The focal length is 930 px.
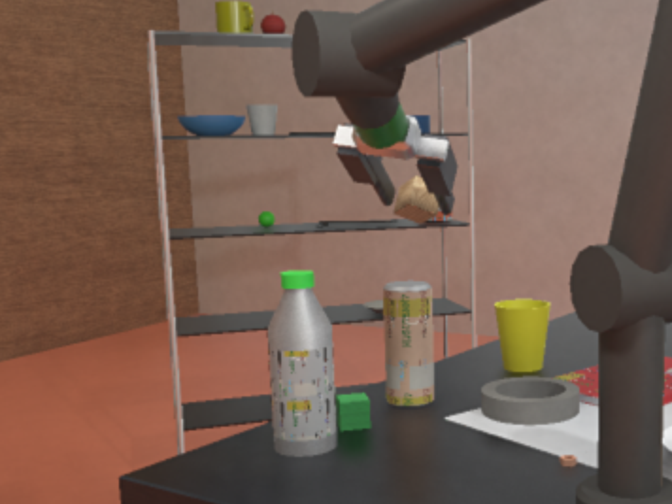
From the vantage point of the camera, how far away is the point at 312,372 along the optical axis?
0.86 m

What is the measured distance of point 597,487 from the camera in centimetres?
64.5

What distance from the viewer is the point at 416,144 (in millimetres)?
798

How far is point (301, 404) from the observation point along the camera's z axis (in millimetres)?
862

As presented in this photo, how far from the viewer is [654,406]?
2.014 feet

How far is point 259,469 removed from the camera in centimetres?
84.0
